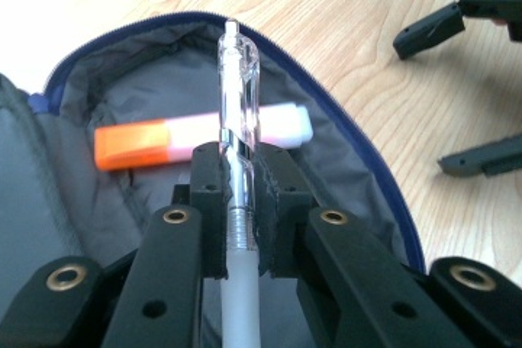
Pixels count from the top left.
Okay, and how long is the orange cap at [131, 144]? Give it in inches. About 1.6 in.
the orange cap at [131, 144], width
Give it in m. Around 0.024 m across.
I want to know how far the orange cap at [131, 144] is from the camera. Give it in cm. It's 17.2 cm away.
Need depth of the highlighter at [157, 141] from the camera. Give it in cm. It's about 17.2 cm away.
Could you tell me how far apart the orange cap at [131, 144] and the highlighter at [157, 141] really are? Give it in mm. Straight line: 14 mm.
